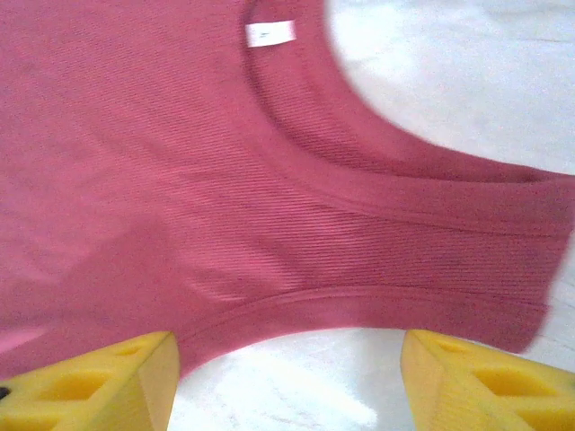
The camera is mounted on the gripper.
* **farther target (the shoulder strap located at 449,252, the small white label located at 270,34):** the small white label
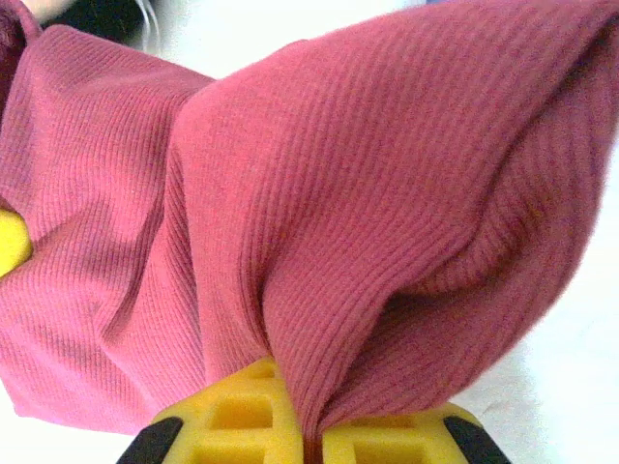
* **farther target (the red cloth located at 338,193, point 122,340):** point 122,340
